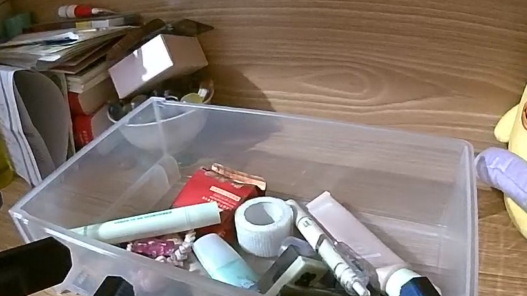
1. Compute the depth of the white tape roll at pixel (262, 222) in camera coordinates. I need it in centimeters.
Roughly 28.3 cm
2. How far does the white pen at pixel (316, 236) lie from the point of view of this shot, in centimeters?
Roughly 24.0 cm
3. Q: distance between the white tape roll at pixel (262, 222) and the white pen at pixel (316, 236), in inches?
Roughly 2.1 in
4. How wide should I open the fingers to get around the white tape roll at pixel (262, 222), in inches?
Roughly 1.5 in
